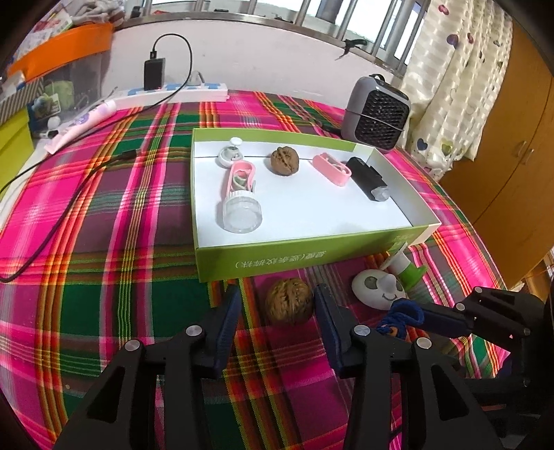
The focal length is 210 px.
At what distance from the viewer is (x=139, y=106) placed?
28.3 centimetres

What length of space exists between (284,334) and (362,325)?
0.182ft

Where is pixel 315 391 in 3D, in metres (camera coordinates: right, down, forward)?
(0.022, 0.091, 0.098)

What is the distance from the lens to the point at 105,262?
11.3 cm

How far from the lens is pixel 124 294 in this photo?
10.6 centimetres

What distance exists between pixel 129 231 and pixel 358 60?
745 millimetres

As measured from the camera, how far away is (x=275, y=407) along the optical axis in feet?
0.290

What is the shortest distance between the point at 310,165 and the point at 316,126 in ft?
0.526

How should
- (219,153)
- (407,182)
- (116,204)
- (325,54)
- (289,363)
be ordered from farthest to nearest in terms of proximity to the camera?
(325,54), (407,182), (219,153), (116,204), (289,363)

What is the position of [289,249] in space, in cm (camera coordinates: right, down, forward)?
(0.7, 0.8, 12.1)

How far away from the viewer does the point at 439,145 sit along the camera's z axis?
0.618 m

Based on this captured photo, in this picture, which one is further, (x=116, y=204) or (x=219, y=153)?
(x=219, y=153)

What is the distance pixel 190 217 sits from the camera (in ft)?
0.508

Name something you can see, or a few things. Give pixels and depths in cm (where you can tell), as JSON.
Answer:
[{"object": "black cable", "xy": [72, 199]}, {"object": "grey fan heater", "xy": [377, 114], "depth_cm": 28.0}, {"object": "power strip", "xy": [199, 94], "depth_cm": 31.5}, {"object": "brown walnut", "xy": [289, 306], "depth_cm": 10.7}, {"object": "pink case", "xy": [332, 170], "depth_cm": 22.5}, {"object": "green box", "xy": [312, 254], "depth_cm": 13.5}]

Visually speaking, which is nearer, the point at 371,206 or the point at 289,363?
the point at 289,363

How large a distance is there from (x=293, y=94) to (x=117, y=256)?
2.067ft

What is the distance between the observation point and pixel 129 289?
0.108 m

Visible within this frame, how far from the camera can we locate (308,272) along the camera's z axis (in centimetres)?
15.0
